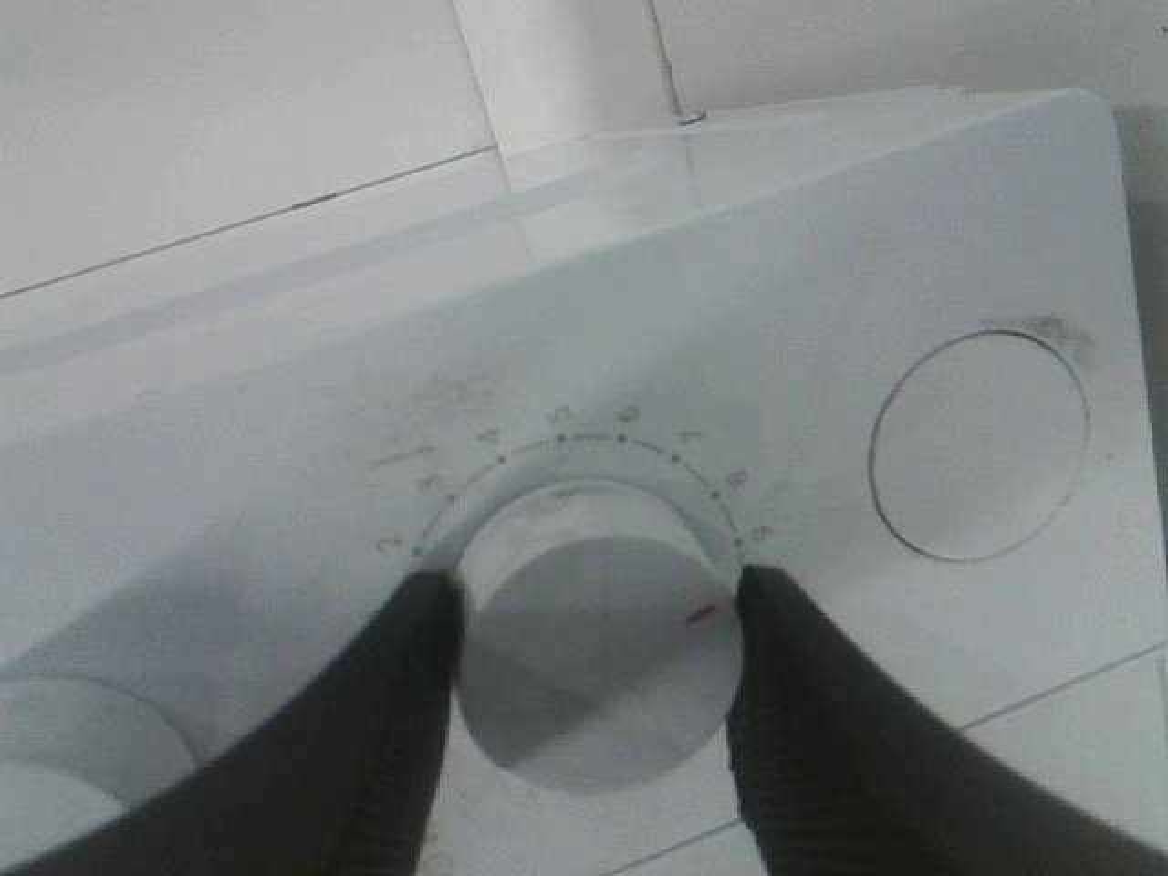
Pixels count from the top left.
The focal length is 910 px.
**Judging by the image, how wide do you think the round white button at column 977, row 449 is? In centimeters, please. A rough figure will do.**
~4cm

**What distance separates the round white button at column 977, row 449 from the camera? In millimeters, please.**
~135mm

